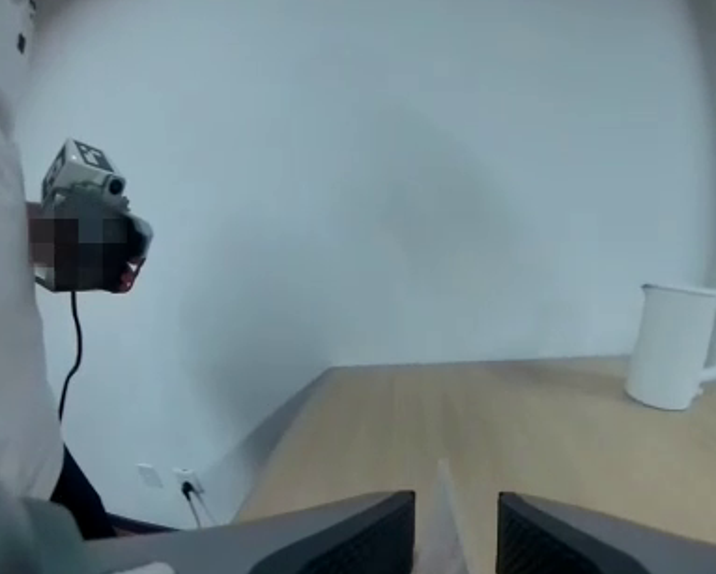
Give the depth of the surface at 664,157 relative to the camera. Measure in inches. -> Roughly 18.6 inches.
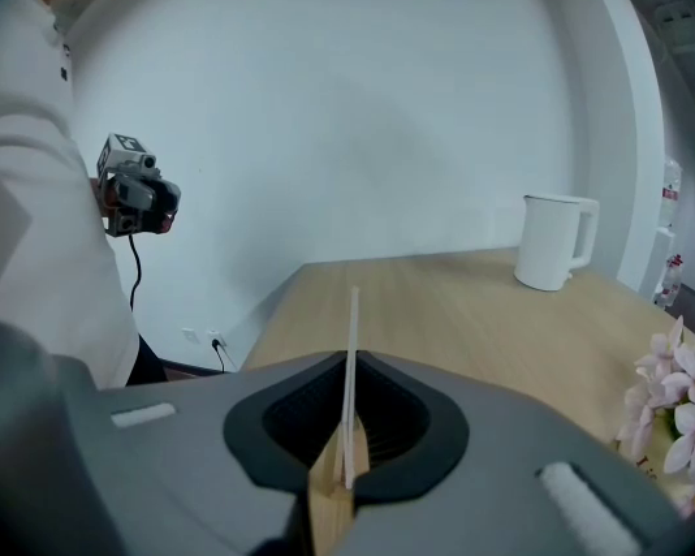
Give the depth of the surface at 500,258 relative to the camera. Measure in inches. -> Roughly 21.6 inches.
